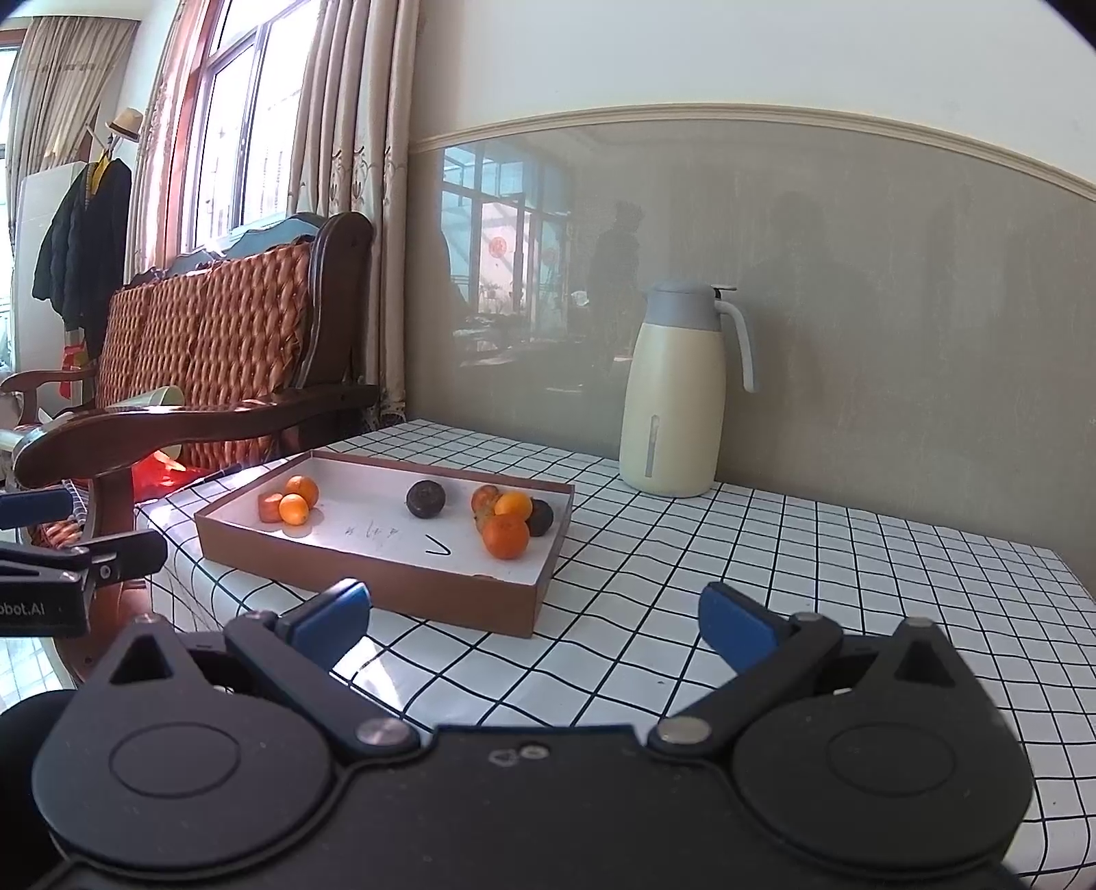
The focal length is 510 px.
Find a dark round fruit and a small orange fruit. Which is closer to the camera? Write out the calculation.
Dark round fruit: at (424, 496), depth: about 53.6 cm
Small orange fruit: at (504, 532), depth: about 46.1 cm
Compare the depths: 46.1 < 53.6
Closer: small orange fruit
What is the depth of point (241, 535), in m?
0.389
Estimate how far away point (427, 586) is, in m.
0.361
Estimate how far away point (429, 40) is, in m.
0.794
